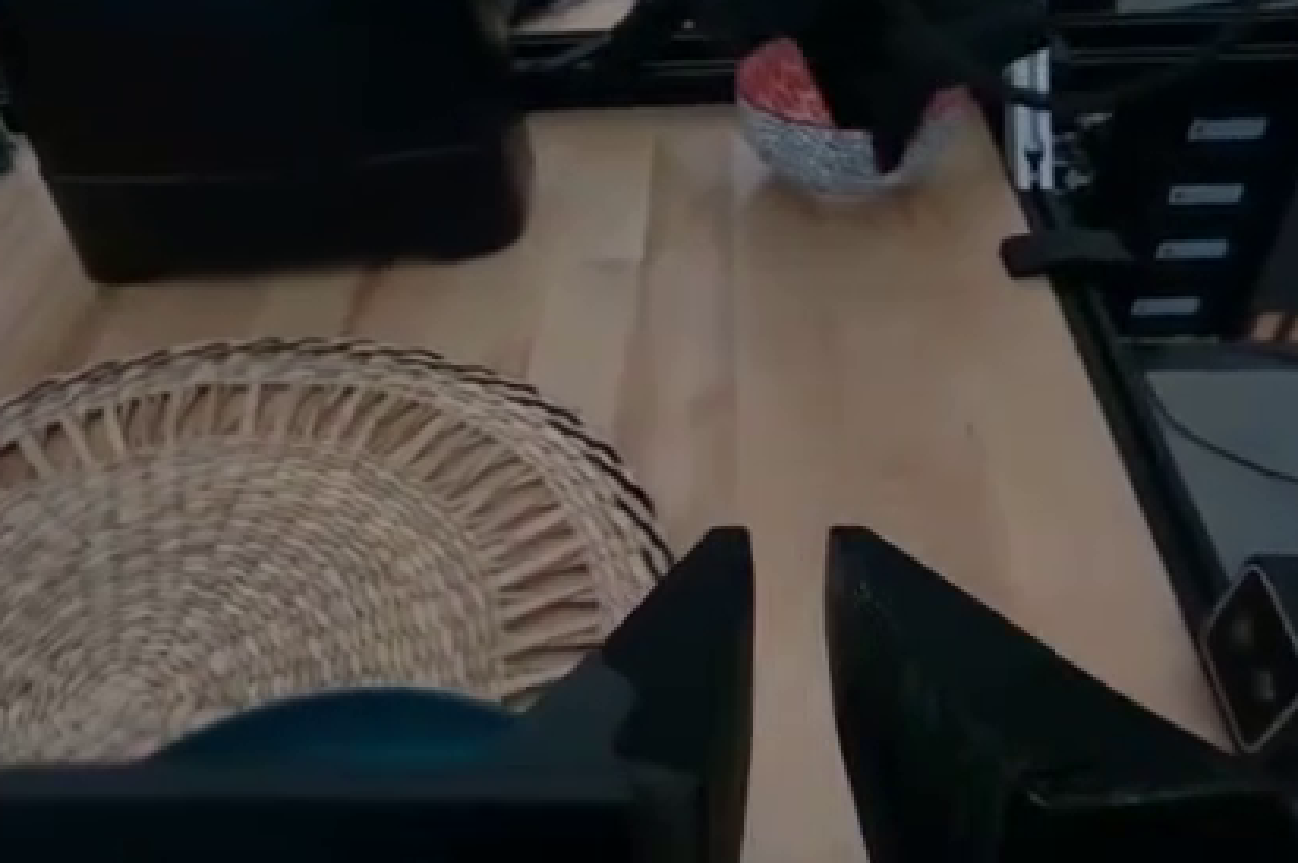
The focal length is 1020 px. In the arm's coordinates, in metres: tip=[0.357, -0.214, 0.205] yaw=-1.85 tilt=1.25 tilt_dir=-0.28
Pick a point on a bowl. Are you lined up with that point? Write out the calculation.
Bowl: at (817, 155)
Going straight down, the gripper lands: below the picture
Offset right in the picture ≈ 0.043 m
Offset up in the picture ≈ 0.408 m
Picture right, in the arm's axes = (cos(yaw), sin(yaw)) = (cos(-1.85), sin(-1.85)) = (-0.276, -0.961)
Picture up, in the arm's axes = (-sin(yaw), cos(yaw)) = (0.961, -0.276)
Move = offset right × picture right + offset up × picture up = 0.043 × (-0.276, -0.961) + 0.408 × (0.961, -0.276) = (0.380, -0.154) m
Goal = tip + move = (0.357, -0.214) + (0.380, -0.154) = (0.737, -0.368) m
Length of the move = √(0.380² + (-0.154)²) = 0.410 m
Lined up (within 0.02 m)? 0.410 ≥ 0.02, so no
